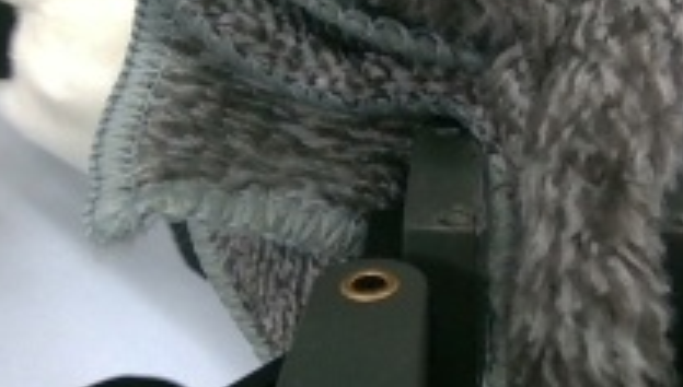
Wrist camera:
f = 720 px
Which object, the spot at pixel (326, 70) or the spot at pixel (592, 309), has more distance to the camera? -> spot at pixel (326, 70)
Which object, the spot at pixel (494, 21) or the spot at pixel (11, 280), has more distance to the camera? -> spot at pixel (11, 280)
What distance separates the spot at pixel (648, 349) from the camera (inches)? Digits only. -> 2.7
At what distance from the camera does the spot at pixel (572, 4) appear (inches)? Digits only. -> 3.2
